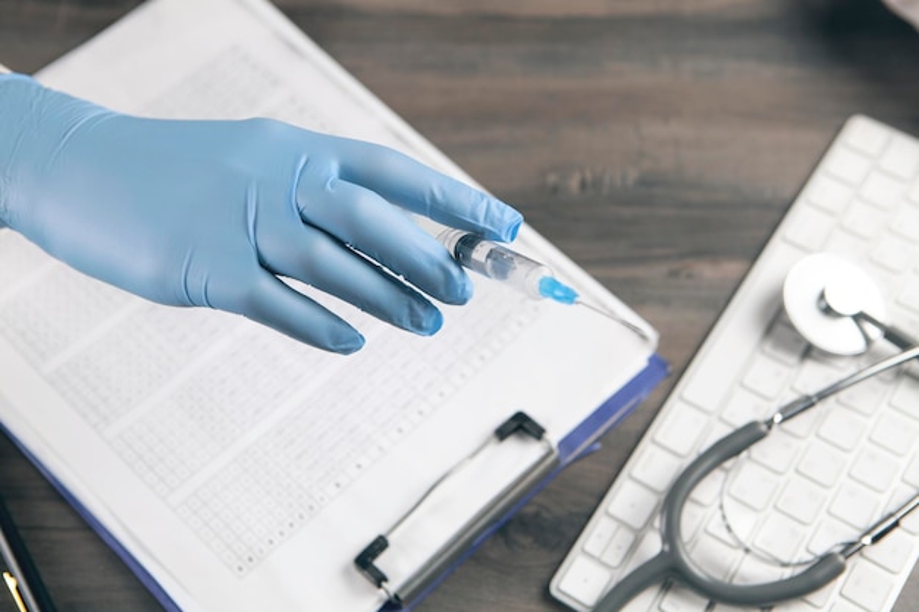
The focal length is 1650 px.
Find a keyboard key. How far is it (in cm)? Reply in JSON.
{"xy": [781, 537], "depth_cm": 66.1}
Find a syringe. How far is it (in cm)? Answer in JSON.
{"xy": [517, 272], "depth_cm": 62.6}
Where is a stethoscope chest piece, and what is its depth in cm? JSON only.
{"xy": [833, 304], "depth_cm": 68.5}
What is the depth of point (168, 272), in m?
0.643
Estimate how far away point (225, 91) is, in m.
0.769
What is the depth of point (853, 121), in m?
0.741
